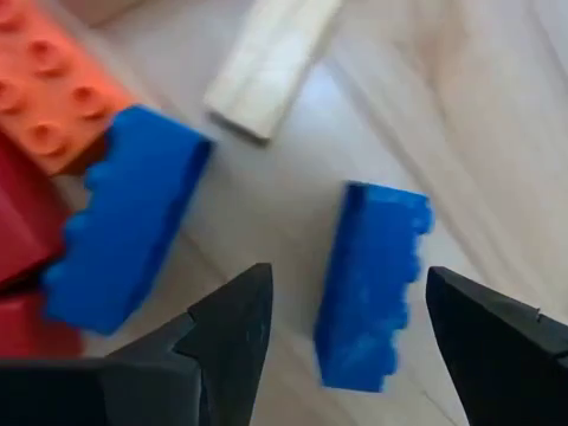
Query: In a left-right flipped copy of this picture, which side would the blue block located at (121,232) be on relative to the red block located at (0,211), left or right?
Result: left
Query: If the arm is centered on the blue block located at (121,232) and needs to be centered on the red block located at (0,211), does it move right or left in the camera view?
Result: left
